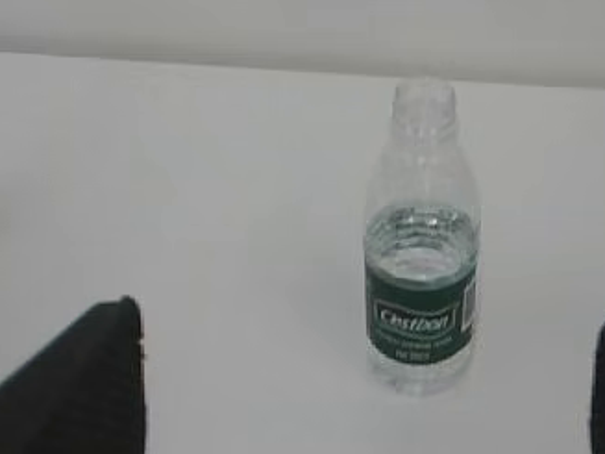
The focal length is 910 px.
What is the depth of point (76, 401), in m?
0.095
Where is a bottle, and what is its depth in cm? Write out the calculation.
Pixel: (422, 236)
Opposite edges: (365, 236), (478, 236)
Size in the image = 478 - 365 = 113 px
Actual size ≈ 5.6 cm
Depth = focal length · actual size / size in the image = 910 · 5.6 / 113 = 45.1 cm
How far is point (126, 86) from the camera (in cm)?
77.0
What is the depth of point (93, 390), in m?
0.100
